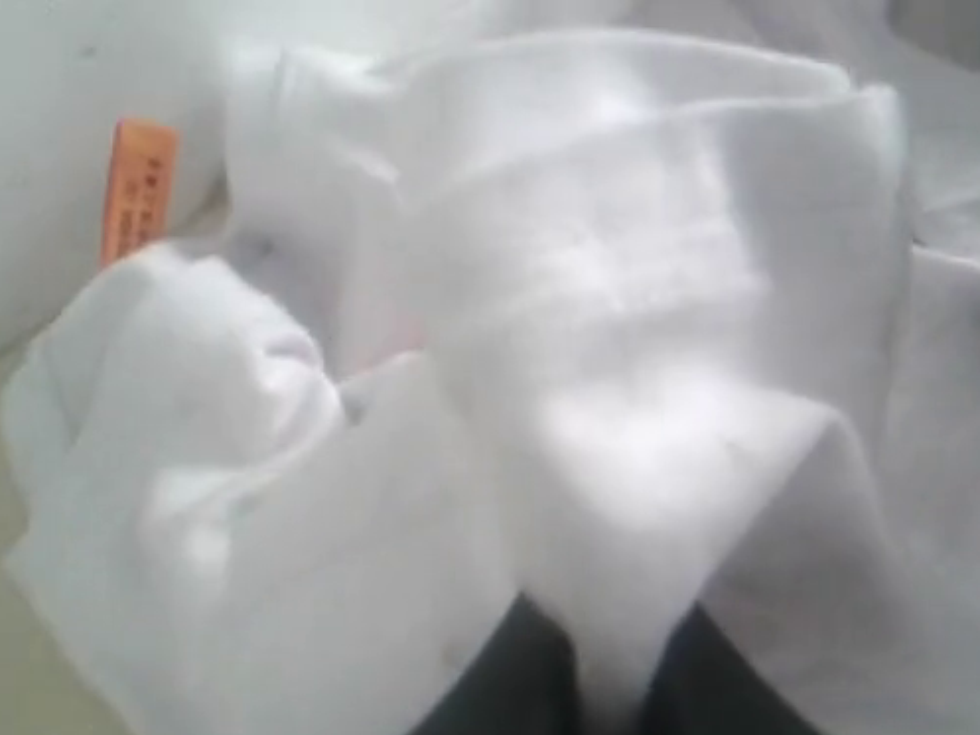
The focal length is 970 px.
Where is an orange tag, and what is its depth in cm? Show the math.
Position in the image: (144, 156)
Opposite edges: (107, 191), (167, 199)
Size in pixels = √((167 - 107)² + (199 - 191)²) = 61 px
Real size ≈ 1.8 cm
Depth = focal length · real size / size in pixels = 970 · 1.8 / 61 = 28.6 cm
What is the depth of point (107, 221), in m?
0.309
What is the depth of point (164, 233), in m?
0.326
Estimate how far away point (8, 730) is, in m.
0.239
